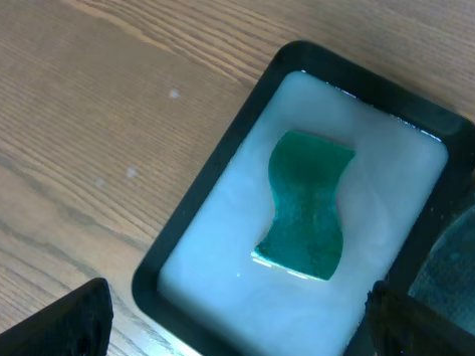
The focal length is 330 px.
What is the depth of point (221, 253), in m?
0.29
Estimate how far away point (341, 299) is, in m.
0.28
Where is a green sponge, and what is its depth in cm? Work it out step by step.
Pixel: (300, 245)
Opposite edges: (295, 270), (317, 136)
Size in pixels = sqrt((317 - 295)**2 + (270 - 136)**2) = 136 px
Real size ~ 11.2 cm
Distance from the camera = focal length * real size / size in pixels = 330 * 11.2 / 136 = 27.2 cm
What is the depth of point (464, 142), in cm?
27.0
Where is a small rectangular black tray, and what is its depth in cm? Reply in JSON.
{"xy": [302, 55], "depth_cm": 29.6}
